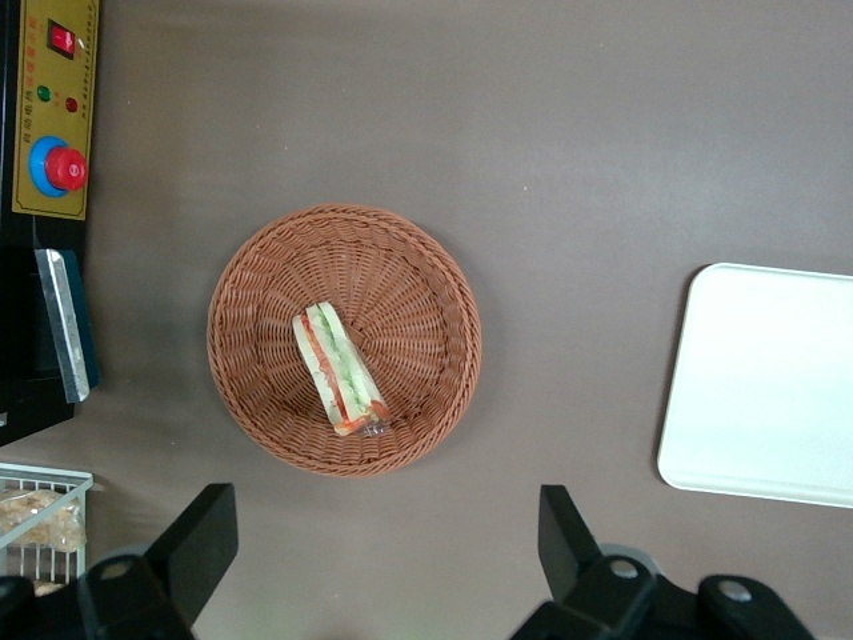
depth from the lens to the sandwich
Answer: 0.493 metres
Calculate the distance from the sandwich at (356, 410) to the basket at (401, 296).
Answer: 0.147 metres
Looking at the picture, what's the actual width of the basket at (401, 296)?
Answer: 0.294 metres
